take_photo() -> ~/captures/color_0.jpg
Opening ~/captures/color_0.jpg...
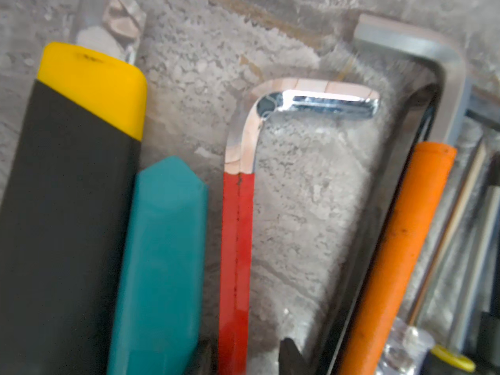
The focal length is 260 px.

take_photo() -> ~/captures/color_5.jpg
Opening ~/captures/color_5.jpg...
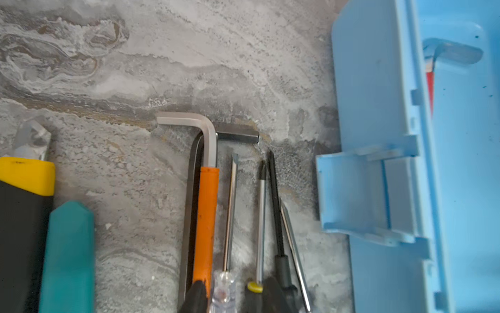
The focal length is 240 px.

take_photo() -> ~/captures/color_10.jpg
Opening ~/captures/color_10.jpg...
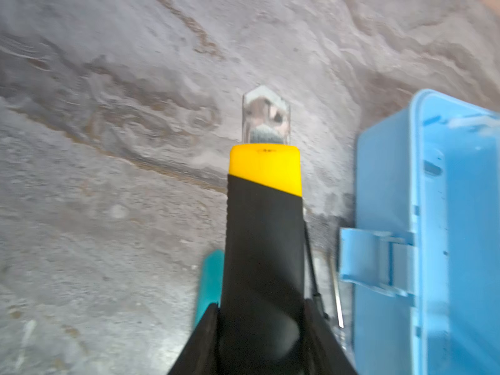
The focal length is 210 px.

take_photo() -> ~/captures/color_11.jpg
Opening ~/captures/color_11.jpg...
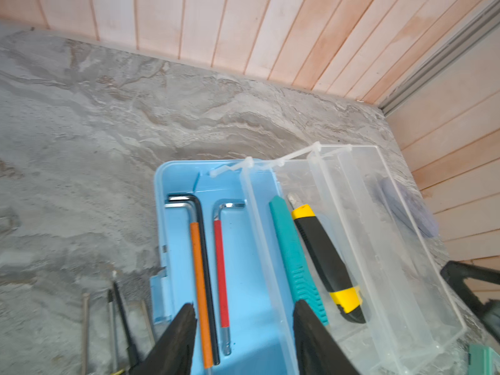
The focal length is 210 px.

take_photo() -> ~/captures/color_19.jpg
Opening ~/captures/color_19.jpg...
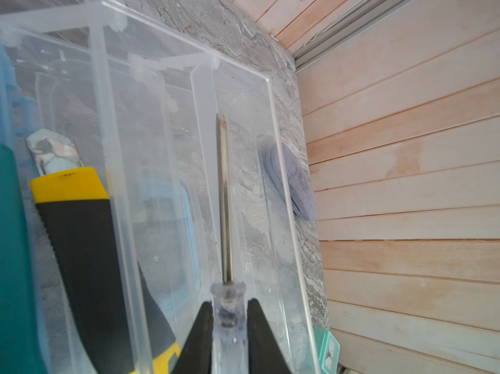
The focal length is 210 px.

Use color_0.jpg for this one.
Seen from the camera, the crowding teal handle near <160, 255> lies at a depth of 81 millimeters.
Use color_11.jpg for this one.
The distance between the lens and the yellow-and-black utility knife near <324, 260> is 250 millimeters.
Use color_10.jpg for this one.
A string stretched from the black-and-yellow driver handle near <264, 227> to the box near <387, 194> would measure 149 millimeters.
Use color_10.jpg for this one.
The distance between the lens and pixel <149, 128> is 177 millimeters.
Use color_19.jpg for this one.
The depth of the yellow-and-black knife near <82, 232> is 97 millimeters.
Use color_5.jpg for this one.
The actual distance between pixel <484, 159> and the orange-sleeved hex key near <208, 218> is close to 220 millimeters.
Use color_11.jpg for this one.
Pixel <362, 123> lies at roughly 586 millimeters from the camera.
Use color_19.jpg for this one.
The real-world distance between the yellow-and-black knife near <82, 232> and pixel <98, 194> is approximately 20 millimeters.
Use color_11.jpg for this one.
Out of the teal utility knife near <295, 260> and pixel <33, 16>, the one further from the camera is pixel <33, 16>.
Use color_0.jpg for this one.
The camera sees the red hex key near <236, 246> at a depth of 86 millimeters.
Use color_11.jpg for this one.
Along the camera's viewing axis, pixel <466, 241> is 531 millimeters out.
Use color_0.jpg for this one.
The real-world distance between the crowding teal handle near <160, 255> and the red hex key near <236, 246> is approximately 24 millimeters.
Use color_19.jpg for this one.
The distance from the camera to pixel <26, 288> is 80 millimeters.
